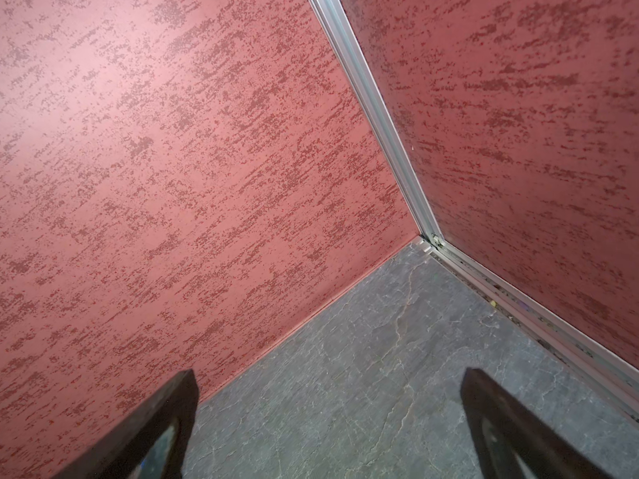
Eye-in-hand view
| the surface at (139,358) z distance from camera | 59.2 cm |
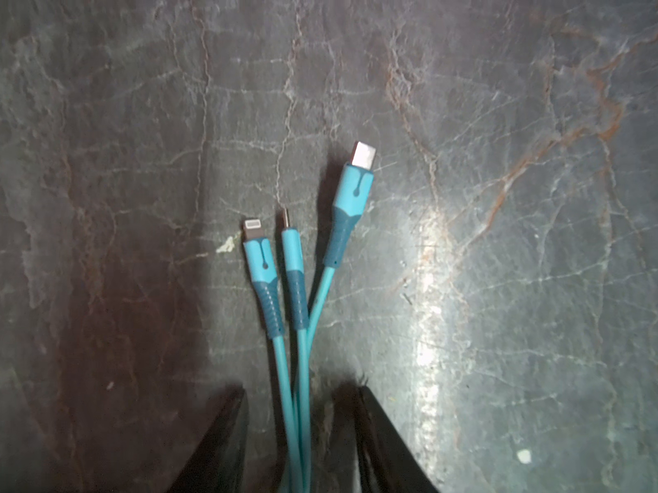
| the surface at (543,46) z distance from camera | 11.5 cm |
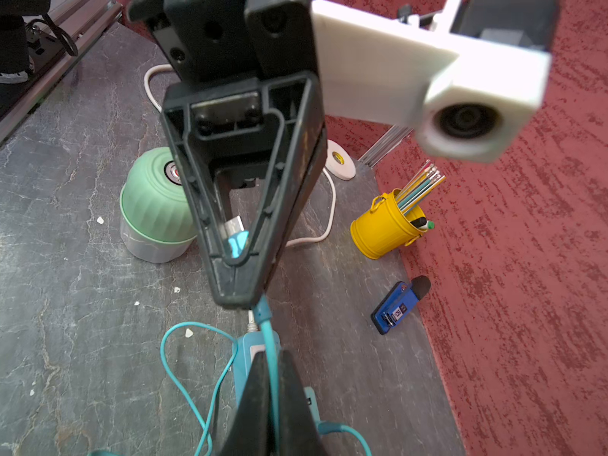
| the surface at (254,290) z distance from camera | 8.5 cm |
